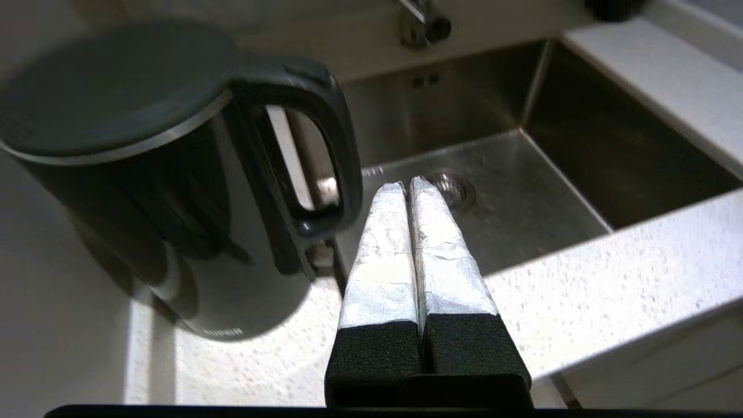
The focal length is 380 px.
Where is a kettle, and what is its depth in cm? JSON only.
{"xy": [137, 129], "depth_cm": 17.2}
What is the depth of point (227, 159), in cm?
21.4
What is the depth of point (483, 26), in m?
0.658
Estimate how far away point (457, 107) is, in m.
0.719
